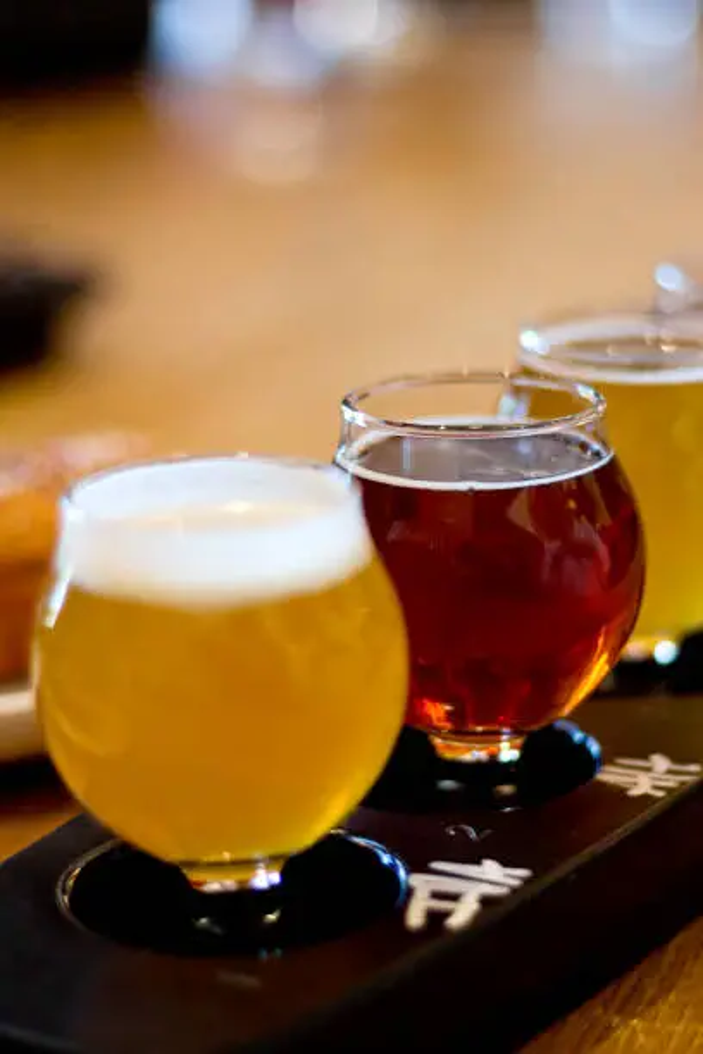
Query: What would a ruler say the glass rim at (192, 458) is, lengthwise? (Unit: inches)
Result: around 2.1 in
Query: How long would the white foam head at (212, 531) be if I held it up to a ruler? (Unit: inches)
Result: around 2.2 in
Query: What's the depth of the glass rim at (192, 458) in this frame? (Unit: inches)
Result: around 20.1 in
